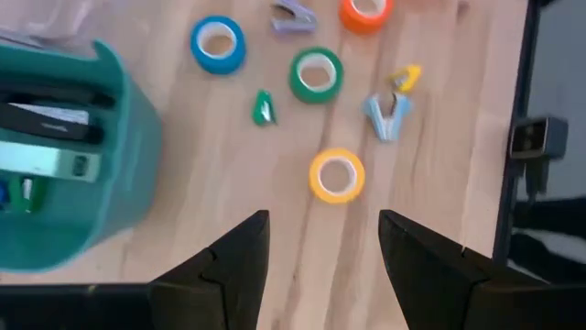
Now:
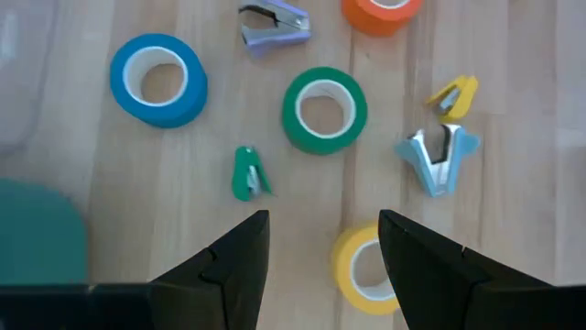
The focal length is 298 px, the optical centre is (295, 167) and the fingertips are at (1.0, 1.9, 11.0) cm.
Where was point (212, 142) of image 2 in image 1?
[244, 87]
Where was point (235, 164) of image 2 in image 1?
[256, 101]
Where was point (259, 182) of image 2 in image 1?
[270, 115]
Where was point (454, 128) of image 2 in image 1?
[399, 95]
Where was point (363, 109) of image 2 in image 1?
[341, 76]
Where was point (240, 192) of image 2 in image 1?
[257, 118]
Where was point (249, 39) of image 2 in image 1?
[275, 25]
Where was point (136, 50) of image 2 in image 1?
[207, 23]
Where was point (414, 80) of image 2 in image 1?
[380, 64]
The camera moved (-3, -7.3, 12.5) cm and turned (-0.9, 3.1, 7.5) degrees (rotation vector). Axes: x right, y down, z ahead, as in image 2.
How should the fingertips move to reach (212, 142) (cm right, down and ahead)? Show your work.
Same point in image 1: (244, 87)
Lens distortion: small
Corrected for the turn = (244, 87) rotated by (0.9, -3.1, -7.5) degrees = (216, 90)
Disparity in y = 90 - 142 = -52 px
Pixels from centre = 90 - 167 = -77 px
Depth = (focal length * move down - pixels from centre * move ahead) / disparity = (298 * (-7.3) - (-77) * 12.5) / (-52) = (-2175.4 - (-962.5)) / (-52) = -1212.9 / (-52) = 23.3 cm
Right of the camera = (x - centre x) * depth / focal length = (212 - 295) * 23.3 / 298 = -6.5 cm
Down from the camera = (y - centre y) * depth / focal length = (142 - 167) * 23.3 / 298 = -2.0 cm
Offset = (right, down, depth) - fingertips = (-6.5, -2.0, 23.3) - (1.0, 1.9, 11.0) = (-7.5, -3.9, 12.3) cm
Would the fingertips close on that exact spot? no
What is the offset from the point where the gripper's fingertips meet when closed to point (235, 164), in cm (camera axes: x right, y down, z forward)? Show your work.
Same point in image 1: (256, 101)
Lens distortion: small
Corrected for the turn = (256, 101) rotated by (0.9, -3.1, -7.5) degrees = (231, 102)
Disparity in y = 102 - 164 = -62 px
Pixels from centre = 102 - 167 = -65 px
Depth = (focal length * move down - pixels from centre * move ahead) / disparity = (298 * (-7.3) - (-65) * 12.5) / (-62) = (-2175.4 - (-812.5)) / (-62) = -1362.9 / (-62) = 22.0 cm
Right of the camera = (x - centre x) * depth / focal length = (235 - 295) * 22.0 / 298 = -4.4 cm
Down from the camera = (y - centre y) * depth / focal length = (164 - 167) * 22.0 / 298 = -0.2 cm
Offset = (right, down, depth) - fingertips = (-4.4, -0.2, 22.0) - (1.0, 1.9, 11.0) = (-5.4, -2.1, 11.0) cm
Would the fingertips close on that exact spot? no
